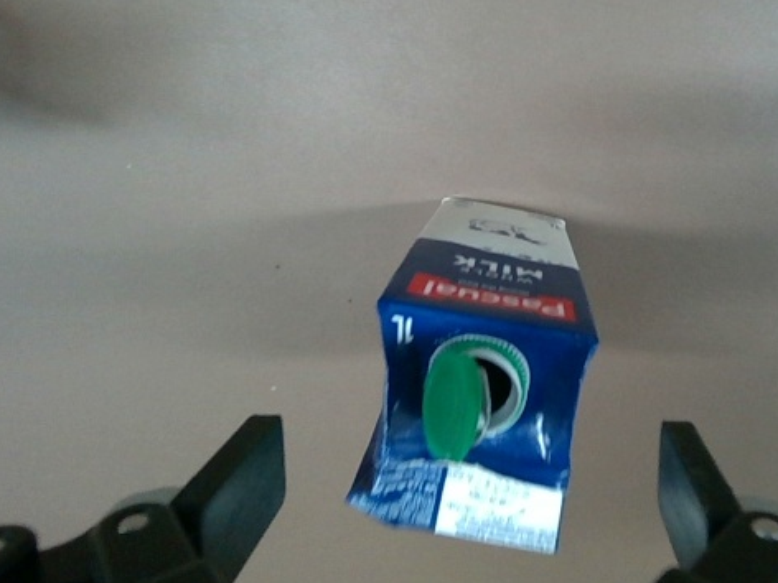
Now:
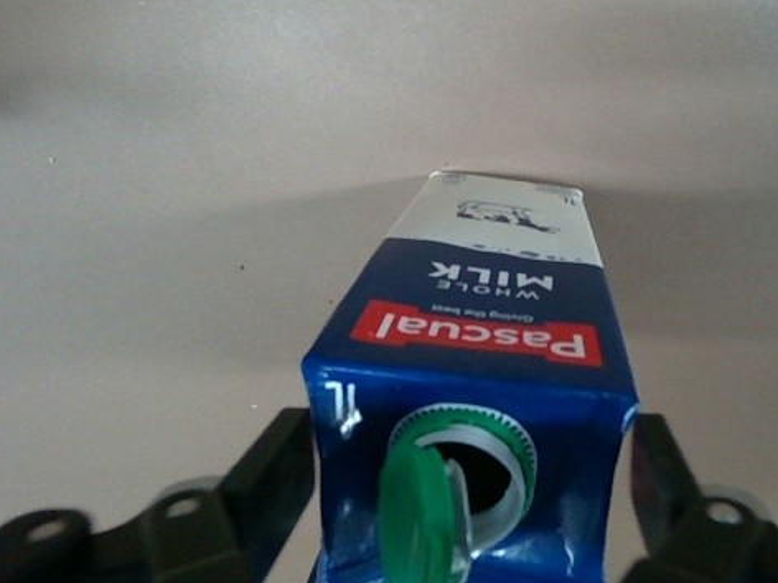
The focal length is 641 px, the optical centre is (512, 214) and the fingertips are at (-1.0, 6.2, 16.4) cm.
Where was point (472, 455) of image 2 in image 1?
[490, 366]
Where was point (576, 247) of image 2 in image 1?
[559, 255]
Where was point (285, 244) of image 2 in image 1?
[317, 249]
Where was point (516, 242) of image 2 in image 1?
[515, 248]
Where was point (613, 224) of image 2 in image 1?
[590, 250]
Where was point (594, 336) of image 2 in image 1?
[571, 306]
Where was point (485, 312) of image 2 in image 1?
[495, 286]
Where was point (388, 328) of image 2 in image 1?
[430, 289]
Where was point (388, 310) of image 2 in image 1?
[429, 279]
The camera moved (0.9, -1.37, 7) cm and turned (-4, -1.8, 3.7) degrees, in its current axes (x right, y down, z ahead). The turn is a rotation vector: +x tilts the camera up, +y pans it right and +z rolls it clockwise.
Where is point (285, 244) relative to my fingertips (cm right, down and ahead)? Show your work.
In image 1: (317, 249)
Lens distortion: small
Corrected for the turn = (317, 249) rotated by (4, 1.8, -3.7) degrees = (340, 216)
Disparity in x = 340 − 285 = 55 px
Pixels from centre = 340 − 512 = -172 px
Depth = (focal length × move right − pixels from centre × move ahead) / disparity = (641 × 0.9 − (-172) × 7) / 55 = (576.9 − (-1204)) / 55 = 1780.9 / 55 = 32.4 cm
Right of the camera = (x − centre x) × depth / focal length = (285 − 512) × 32.4 / 641 = -11.5 cm
Down from the camera = (y − centre y) × depth / focal length = (244 − 214) × 32.4 / 641 = 1.5 cm
From the fingertips = (right, down, depth) − fingertips = (-11.5, 1.5, 32.4) − (-1.0, 6.2, 16.4) = (-10.5, -4.7, 16.0) cm
Between the fingers? no
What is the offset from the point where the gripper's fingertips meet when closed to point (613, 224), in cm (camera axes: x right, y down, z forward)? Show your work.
In image 1: (590, 250)
Lens distortion: small
Corrected for the turn = (590, 250) rotated by (4, 1.8, -3.7) degrees = (611, 200)
Disparity in y = 200 − 224 = -24 px
Pixels from centre = 200 − 214 = -14 px
Depth = (focal length × move down − pixels from centre × move ahead) / disparity = (641 × (-1.37) − (-14) × 7) / (-24) = (-878.17 − (-98)) / (-24) = -780.17 / (-24) = 32.5 cm
Right of the camera = (x − centre x) × depth / focal length = (613 − 512) × 32.5 / 641 = 5.1 cm
Down from the camera = (y − centre y) × depth / focal length = (224 − 214) × 32.5 / 641 = 0.5 cm
From the fingertips = (right, down, depth) − fingertips = (5.1, 0.5, 32.5) − (-1.0, 6.2, 16.4) = (6.1, -5.7, 16.1) cm
Between the fingers? no
